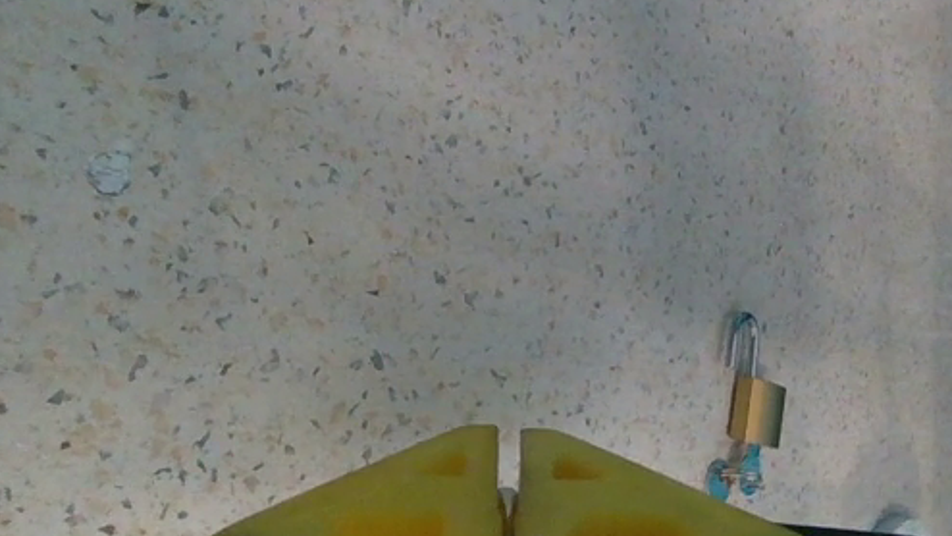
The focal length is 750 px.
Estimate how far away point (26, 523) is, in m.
0.13
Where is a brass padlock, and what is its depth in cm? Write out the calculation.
Location: (756, 415)
Opposite edges: (754, 316), (758, 443)
Size in the image = √((758 − 754)² + (443 − 316)²) = 127 px
True size ≈ 4.8 cm
Distance from the camera = focal length × true size / size in the image = 750 × 4.8 / 127 = 28.3 cm
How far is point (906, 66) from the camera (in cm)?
43.2
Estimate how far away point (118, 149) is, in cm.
13.9
